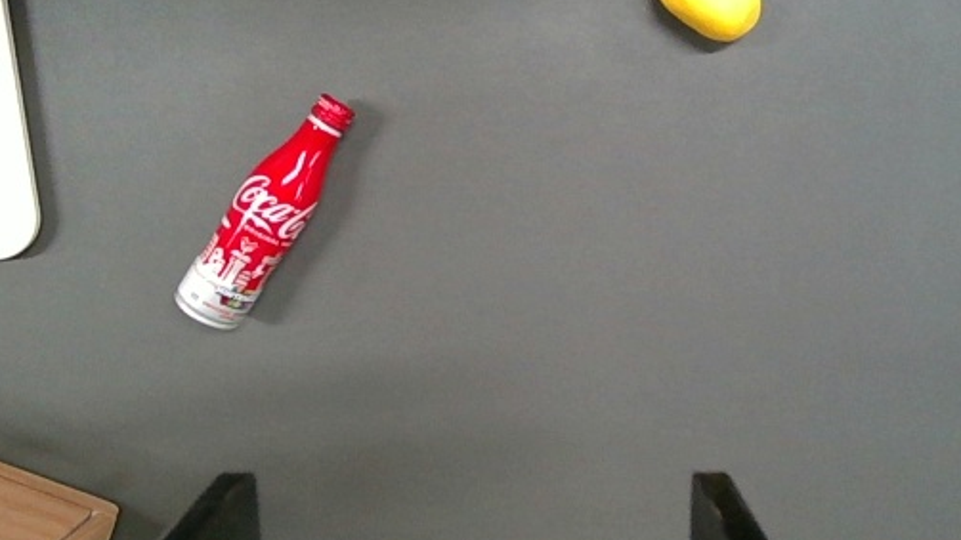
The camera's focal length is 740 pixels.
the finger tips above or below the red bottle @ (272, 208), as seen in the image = Below
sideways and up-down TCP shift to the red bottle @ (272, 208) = Left 6.6 inches, then up 0.9 inches
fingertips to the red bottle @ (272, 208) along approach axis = 15.1 inches
